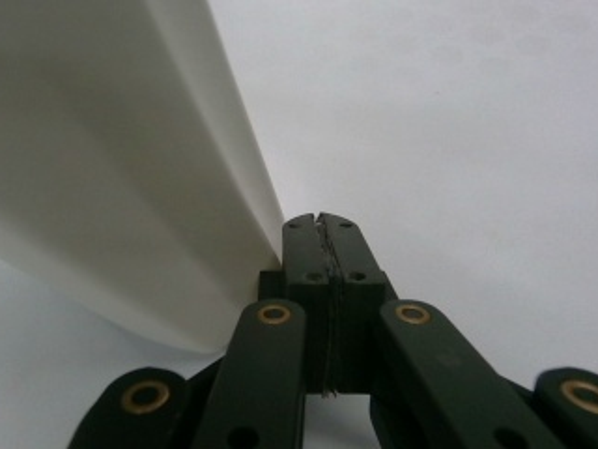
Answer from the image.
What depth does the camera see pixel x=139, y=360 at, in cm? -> approx. 11.5 centimeters
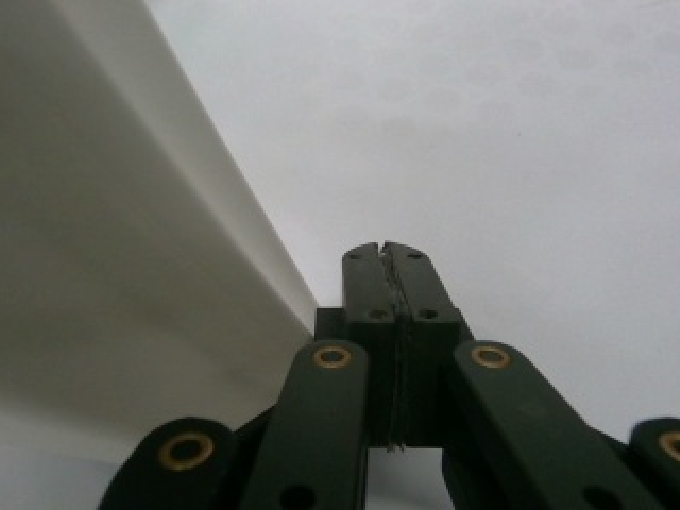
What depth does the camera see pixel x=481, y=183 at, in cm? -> approx. 13.6 centimeters
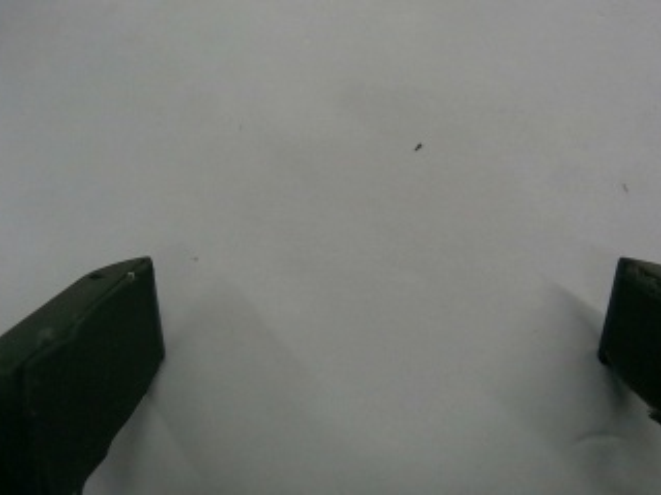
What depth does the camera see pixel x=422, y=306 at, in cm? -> approx. 10.0 centimeters
